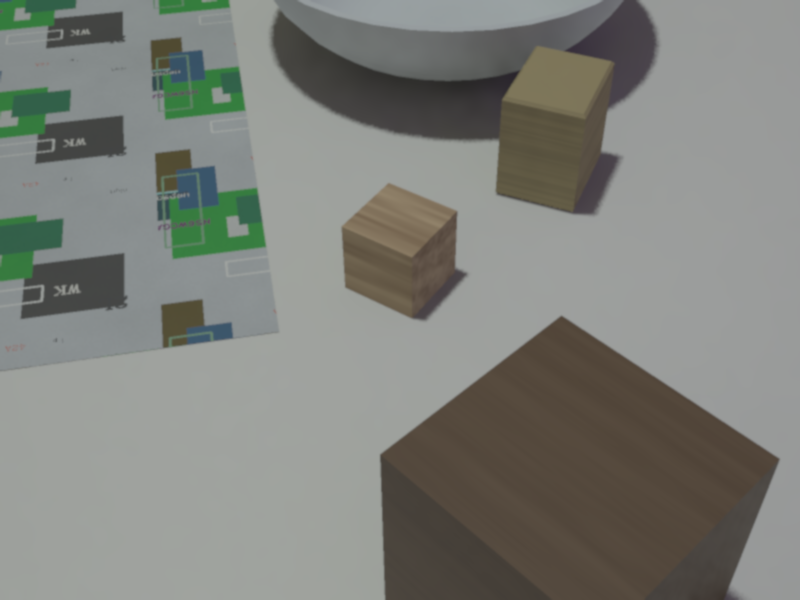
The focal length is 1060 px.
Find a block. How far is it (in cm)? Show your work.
Pixel: (399, 249)
Endpoints: (373, 300), (422, 197)
Apparent size = √((422 - 373)² + (300 - 197)²) = 114 px
Physical size ≈ 3.5 cm
Distance = focal length · physical size / apparent size = 1060 · 3.5 / 114 = 32.5 cm
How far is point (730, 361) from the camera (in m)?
0.311
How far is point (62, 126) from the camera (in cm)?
39.9
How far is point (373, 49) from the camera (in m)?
0.375
